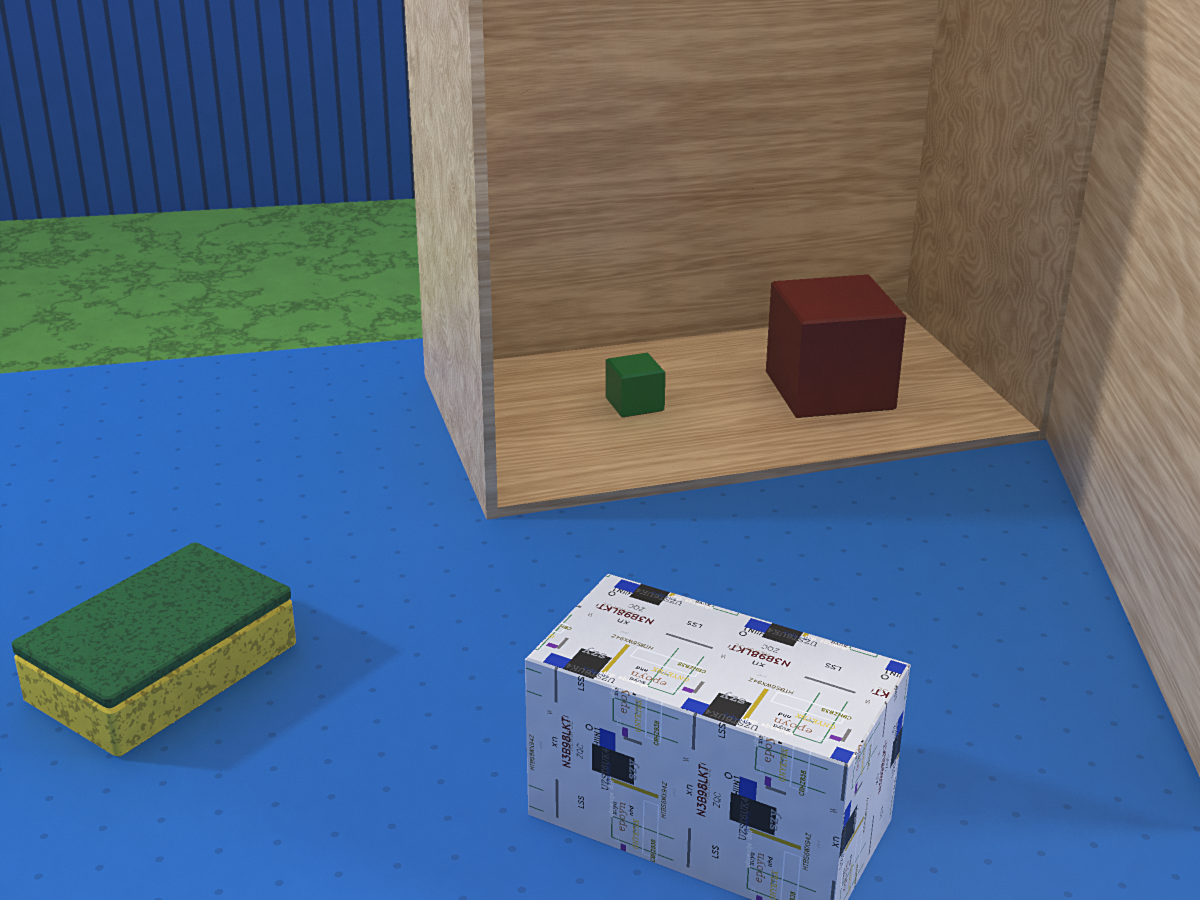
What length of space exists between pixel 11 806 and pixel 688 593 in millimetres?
312

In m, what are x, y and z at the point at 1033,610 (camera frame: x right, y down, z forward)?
(0.204, 0.075, 0.733)

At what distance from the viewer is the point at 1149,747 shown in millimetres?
647

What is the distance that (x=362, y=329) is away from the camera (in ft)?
9.881

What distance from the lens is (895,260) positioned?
39.50 inches

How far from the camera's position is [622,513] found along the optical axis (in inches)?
31.83

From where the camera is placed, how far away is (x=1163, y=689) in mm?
672

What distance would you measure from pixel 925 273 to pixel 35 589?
1.849ft

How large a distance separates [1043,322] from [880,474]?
0.412 feet

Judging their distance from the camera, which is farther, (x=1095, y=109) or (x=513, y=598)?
(x=1095, y=109)

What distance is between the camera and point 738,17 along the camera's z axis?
897 mm

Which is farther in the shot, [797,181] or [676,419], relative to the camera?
[797,181]

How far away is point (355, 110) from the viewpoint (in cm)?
353.9

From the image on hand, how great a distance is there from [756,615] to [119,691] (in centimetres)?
28.6

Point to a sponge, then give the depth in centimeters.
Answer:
[154, 646], 65.1 centimeters

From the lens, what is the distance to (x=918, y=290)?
100.1cm

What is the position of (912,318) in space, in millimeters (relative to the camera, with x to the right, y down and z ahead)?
(203, -85, 1013)

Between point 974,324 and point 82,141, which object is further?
point 82,141
